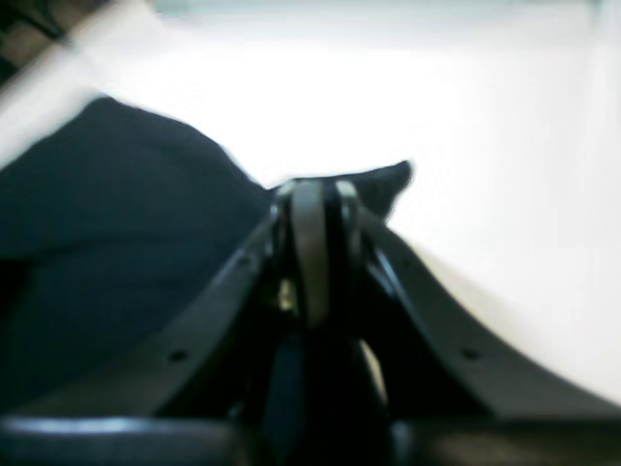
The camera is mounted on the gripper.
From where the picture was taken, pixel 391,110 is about 379 mm away.
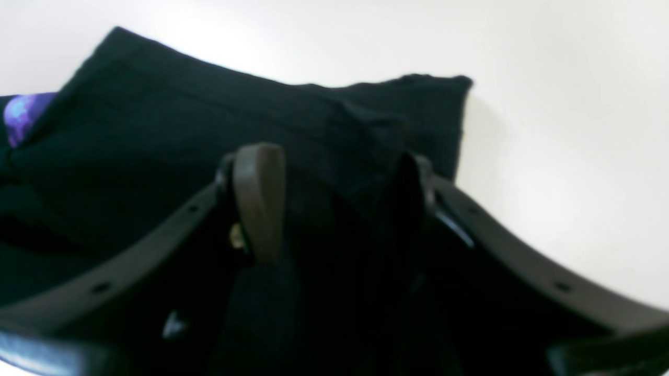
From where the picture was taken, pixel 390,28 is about 151 mm away.
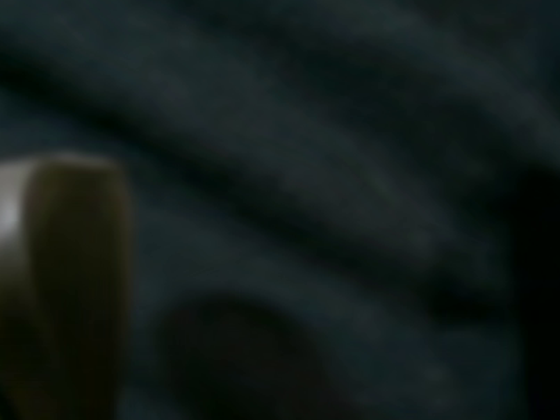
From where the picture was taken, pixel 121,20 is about 129 mm away.
